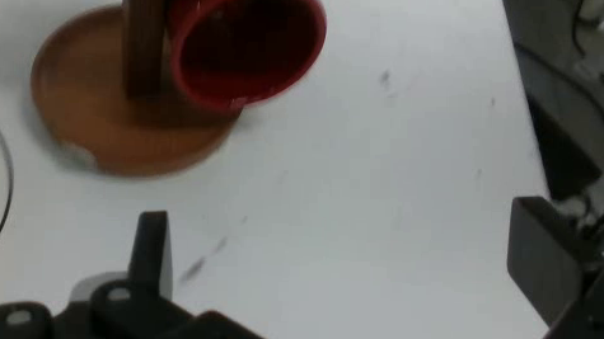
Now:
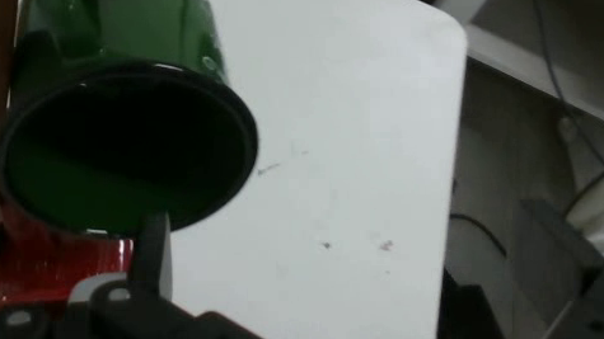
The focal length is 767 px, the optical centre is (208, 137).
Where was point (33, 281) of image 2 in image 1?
out of view
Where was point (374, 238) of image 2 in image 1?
out of view
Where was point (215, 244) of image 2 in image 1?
hidden
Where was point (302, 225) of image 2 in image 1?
out of view
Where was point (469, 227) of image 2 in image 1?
hidden
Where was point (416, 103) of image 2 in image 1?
out of view
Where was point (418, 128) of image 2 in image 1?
out of view
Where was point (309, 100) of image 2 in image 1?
out of view
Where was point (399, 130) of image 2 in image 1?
out of view
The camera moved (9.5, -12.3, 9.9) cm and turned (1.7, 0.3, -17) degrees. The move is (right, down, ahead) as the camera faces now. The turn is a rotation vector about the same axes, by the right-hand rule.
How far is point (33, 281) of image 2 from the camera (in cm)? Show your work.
In image 1: out of view, so can't triangulate
Depth by eye: about 32.1 cm
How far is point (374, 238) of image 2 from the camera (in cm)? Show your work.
In image 1: out of view, so can't triangulate
Depth by eye: about 53.9 cm
